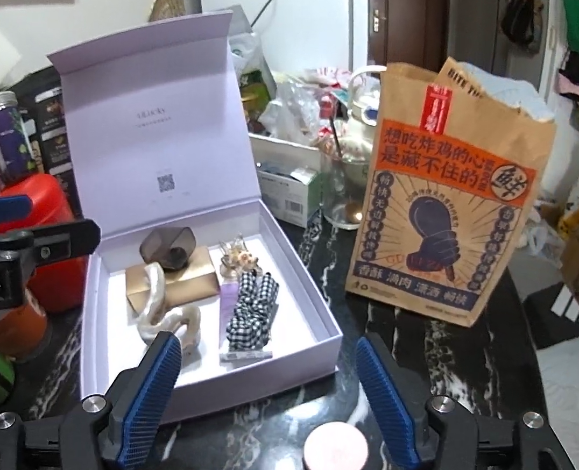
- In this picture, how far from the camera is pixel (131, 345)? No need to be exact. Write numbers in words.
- thirty centimetres
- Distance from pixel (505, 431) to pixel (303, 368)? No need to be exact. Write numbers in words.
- twenty-one centimetres
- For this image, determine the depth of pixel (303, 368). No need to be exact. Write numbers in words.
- twenty-six centimetres
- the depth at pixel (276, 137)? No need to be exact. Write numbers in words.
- forty-eight centimetres
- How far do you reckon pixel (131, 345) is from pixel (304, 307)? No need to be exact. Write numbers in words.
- nineteen centimetres
